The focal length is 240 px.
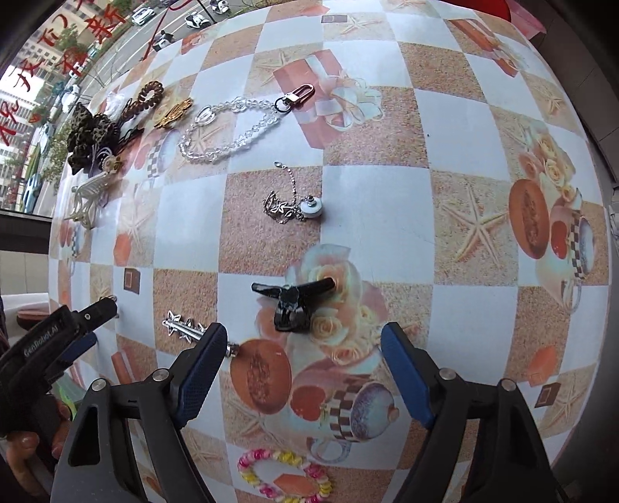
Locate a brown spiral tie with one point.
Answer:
[149,97]

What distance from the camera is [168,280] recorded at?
6.08 inches

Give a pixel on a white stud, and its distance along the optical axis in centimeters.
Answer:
(311, 207), 12.4 centimeters

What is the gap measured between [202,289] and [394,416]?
0.146 metres

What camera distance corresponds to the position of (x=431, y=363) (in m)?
0.072

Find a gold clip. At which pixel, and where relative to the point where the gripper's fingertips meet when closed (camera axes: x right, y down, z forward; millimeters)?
(174, 112), offset (-118, -175, 32)

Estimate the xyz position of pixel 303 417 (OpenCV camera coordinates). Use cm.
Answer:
(0.0, 9.6, 12.8)

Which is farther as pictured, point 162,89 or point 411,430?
point 162,89

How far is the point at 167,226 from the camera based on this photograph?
15.7cm

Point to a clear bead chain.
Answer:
(228, 132)

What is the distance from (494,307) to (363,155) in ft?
0.391

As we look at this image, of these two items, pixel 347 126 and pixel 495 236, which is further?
pixel 347 126

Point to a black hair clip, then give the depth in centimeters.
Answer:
[290, 306], 11.4 centimeters

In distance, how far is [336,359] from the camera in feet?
0.410

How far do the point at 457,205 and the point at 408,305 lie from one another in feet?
0.211

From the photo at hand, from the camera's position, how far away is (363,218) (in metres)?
0.125

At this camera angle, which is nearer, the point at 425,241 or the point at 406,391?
the point at 406,391

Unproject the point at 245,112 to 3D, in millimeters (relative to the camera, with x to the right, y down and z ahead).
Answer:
(-43, -112, 147)

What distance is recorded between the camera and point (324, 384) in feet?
0.413

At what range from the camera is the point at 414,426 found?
4.38 inches

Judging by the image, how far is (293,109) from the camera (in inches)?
5.44

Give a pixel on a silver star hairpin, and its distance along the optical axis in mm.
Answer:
(186, 327), 141 mm

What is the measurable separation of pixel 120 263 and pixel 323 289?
0.184 meters
